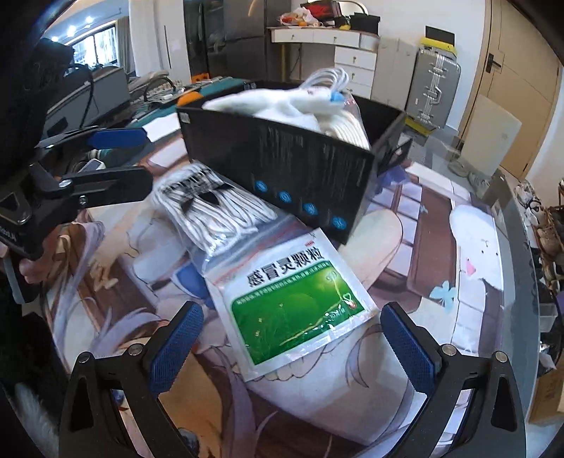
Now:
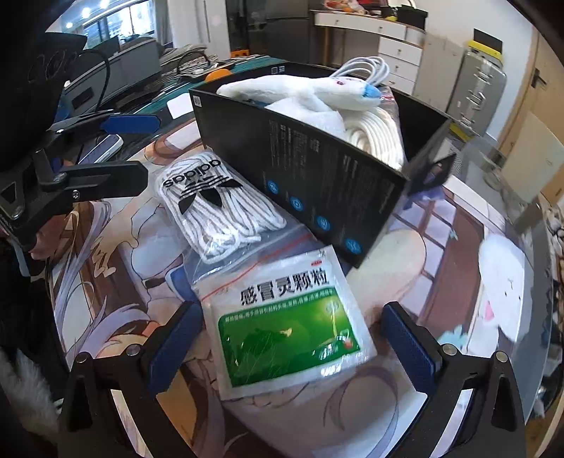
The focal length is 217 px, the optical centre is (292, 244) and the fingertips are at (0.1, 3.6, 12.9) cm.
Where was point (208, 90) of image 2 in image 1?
[195, 106]
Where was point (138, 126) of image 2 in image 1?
[128, 140]
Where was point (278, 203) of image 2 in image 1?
[267, 200]
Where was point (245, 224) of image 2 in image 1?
[243, 218]
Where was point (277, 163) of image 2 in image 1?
[266, 163]
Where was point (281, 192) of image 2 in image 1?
[270, 189]
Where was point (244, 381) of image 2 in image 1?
[264, 358]
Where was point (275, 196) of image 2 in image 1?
[264, 194]
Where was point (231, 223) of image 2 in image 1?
[231, 217]
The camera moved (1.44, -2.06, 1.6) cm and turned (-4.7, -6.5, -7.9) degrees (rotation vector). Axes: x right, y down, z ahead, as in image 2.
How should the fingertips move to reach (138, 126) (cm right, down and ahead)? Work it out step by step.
Same point in image 1: (128, 140)
Lens distortion: noticeable, but triangulation still works here
With the camera's turn undone = (128, 140) rotated by (4.7, 6.5, 7.9) degrees = (173, 106)
Shift in x = 173 − 138 = 35 px
Pixels from centre = 173 − 292 = -119 px
Depth = (focal length × move right − pixels from centre × move ahead) ÷ shift = (217 × 1.44 − (-119) × 1.6) ÷ 35 = (312.48 − (-190.4)) ÷ 35 = 502.88 ÷ 35 = 14.4 cm
Right of the camera ≈ -14.7 cm
Down from the camera ≈ -11.3 cm
Offset = (right, down, depth) − fingertips = (-14.7, -11.3, 14.4) − (0.1, 3.6, 12.9) = (-14.8, -14.9, 1.5) cm
Would the fingertips close on that exact spot? no
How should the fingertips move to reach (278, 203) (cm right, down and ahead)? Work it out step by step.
Same point in image 1: (267, 200)
Lens distortion: small
With the camera's turn undone = (267, 200) rotated by (4.7, 6.5, 7.9) degrees = (299, 180)
Shift in y = 180 − 203 = -23 px
Pixels from centre = 180 − 244 = -64 px
Depth = (focal length × move down − pixels from centre × move ahead) ÷ shift = (217 × (-2.06) − (-64) × 1.6) ÷ (-23) = (-447.02 − (-102.4)) ÷ (-23) = -344.62 ÷ (-23) = 15.0 cm
Right of the camera = (x − centre x) × depth ÷ focal length = (278 − 292) × 15.0 ÷ 217 = -1.0 cm
Down from the camera = (y − centre y) × depth ÷ focal length = (203 − 244) × 15.0 ÷ 217 = -2.8 cm
Offset = (right, down, depth) − fingertips = (-1.0, -2.8, 15.0) − (0.1, 3.6, 12.9) = (-1.1, -6.4, 2.1) cm
Would the fingertips close on that exact spot? no
